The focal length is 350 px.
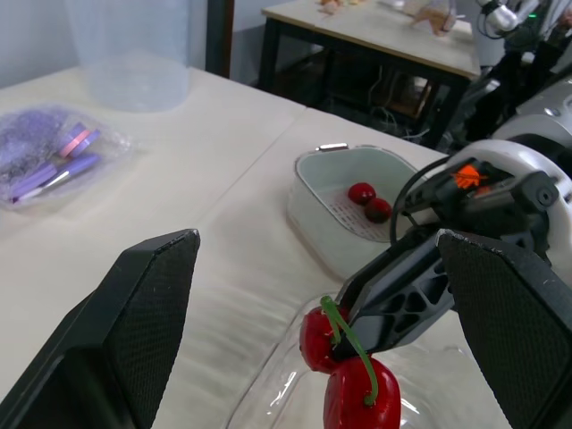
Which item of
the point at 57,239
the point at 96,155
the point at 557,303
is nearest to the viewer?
the point at 557,303

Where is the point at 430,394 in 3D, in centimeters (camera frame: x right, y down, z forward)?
(11.8, 14.9, 28.8)

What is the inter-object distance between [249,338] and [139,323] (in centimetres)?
24.6

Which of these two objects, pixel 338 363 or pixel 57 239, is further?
pixel 57 239

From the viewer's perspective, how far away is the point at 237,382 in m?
0.27

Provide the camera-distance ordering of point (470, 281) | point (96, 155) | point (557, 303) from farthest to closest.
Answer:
point (96, 155)
point (470, 281)
point (557, 303)

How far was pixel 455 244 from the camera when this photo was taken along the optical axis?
94 mm

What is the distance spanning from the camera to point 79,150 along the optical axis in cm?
40.9

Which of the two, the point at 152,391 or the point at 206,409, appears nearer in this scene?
the point at 152,391

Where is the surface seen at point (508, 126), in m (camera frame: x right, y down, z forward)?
(0.118, -0.047, 0.187)

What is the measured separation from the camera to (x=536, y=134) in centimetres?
17.0

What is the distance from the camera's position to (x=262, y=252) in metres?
0.37

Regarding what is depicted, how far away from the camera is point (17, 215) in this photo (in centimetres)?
34.8

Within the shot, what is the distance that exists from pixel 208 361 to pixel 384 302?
19.6 cm

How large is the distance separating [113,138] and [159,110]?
0.434 feet

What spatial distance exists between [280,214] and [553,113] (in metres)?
0.29

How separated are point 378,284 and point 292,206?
266 mm

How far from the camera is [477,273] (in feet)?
0.27

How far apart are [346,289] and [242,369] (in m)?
0.17

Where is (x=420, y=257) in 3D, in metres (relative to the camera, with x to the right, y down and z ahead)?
(0.049, 0.016, 0.129)

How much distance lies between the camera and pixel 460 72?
3.503ft

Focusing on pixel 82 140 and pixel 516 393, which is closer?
pixel 516 393

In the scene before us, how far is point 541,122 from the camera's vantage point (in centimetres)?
17.2
